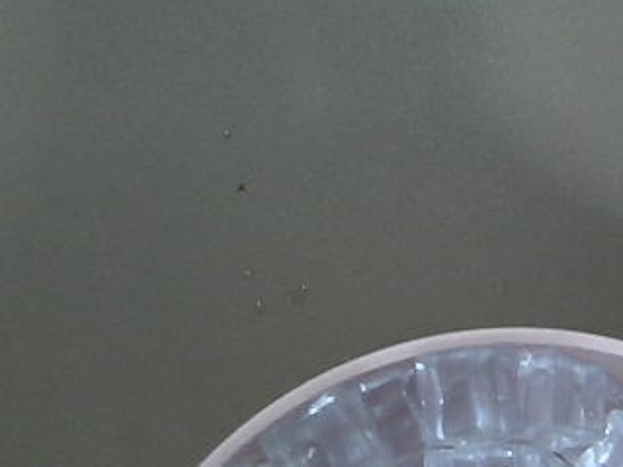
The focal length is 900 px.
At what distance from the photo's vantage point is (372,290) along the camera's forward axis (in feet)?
0.999

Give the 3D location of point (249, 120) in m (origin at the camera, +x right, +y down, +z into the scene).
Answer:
(-0.020, -0.038, 0.306)

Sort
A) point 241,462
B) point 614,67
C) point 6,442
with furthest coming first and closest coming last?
point 6,442
point 614,67
point 241,462

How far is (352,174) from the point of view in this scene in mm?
304

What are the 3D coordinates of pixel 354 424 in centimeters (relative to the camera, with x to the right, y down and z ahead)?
(1.1, 4.9, 23.3)

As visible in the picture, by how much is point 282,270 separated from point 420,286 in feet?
0.154

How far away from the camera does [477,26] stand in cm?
29.9

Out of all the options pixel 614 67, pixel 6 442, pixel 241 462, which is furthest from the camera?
pixel 6 442

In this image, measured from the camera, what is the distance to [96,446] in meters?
0.315

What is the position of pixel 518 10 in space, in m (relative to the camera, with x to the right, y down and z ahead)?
(0.069, -0.075, 0.297)

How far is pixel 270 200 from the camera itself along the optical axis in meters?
0.307

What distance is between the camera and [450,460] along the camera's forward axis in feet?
0.785

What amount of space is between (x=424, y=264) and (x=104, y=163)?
11.1cm

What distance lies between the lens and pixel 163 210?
1.016 feet

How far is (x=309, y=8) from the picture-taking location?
0.303 metres

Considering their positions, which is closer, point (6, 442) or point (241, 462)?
point (241, 462)

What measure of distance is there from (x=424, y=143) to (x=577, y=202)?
0.182 feet

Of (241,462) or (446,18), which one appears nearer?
(241,462)

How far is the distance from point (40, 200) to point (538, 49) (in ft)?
0.566

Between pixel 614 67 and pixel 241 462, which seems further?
pixel 614 67

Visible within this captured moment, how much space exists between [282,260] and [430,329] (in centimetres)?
5.5

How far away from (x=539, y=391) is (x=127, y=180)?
0.156 meters

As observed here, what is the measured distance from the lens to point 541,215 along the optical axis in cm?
29.9
